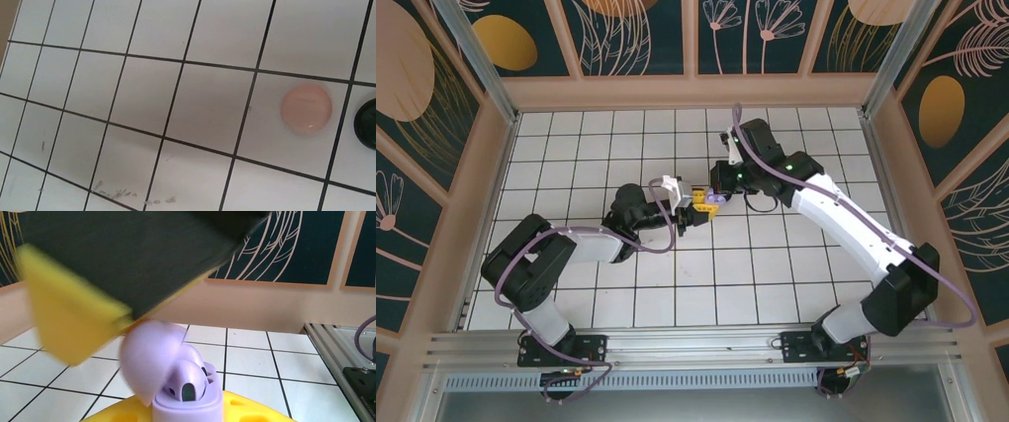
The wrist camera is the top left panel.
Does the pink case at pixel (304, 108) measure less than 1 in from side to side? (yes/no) no
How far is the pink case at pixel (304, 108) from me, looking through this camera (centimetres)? 28.8 cm
